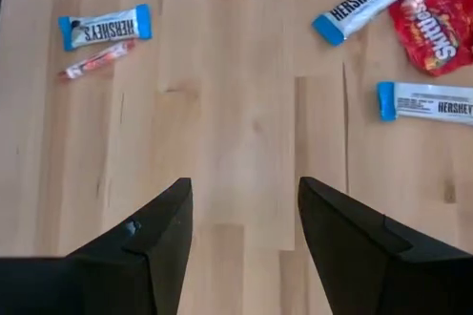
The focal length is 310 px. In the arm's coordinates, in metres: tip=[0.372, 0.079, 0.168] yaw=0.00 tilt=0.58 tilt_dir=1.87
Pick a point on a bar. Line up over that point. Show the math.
Bar: at (438, 103)
Spot straight below the gripper: (272, 198)
Error right in the image ≈ 0.138 m
Error up in the image ≈ 0.077 m
Image right, in the arm's axes = (cos(yaw), sin(yaw)) = (cos(0.00), sin(0.00)) = (1.000, 0.000)
Image up, in the arm's axes = (-sin(yaw), cos(yaw)) = (0.000, 1.000)
Move = error right × image right + error up × image up = 0.138 × (1.000, 0.000) + 0.077 × (0.000, 1.000) = (0.138, 0.077) m
New position = tip + move = (0.372, 0.079) + (0.138, 0.077) = (0.510, 0.156) m
Distance to move = √(0.138² + 0.077²) = 0.158 m
Lined up to begin with (within 0.02 m)? 0.158 ≥ 0.02, so no
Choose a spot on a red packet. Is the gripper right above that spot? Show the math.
Red packet: at (441, 19)
Spot straight below the gripper: (272, 198)
Error right in the image ≈ 0.149 m
Error up in the image ≈ 0.151 m
Image right, in the arm's axes = (cos(yaw), sin(yaw)) = (cos(0.00), sin(0.00)) = (1.000, 0.000)
Image up, in the arm's axes = (-sin(yaw), cos(yaw)) = (0.000, 1.000)
Move = error right × image right + error up × image up = 0.149 × (1.000, 0.000) + 0.151 × (0.000, 1.000) = (0.149, 0.151) m
New position = tip + move = (0.372, 0.079) + (0.149, 0.151) = (0.521, 0.230) m
Distance to move = √(0.149² + 0.151²) = 0.212 m
Lined up (within 0.02 m)? 0.212 ≥ 0.02, so no
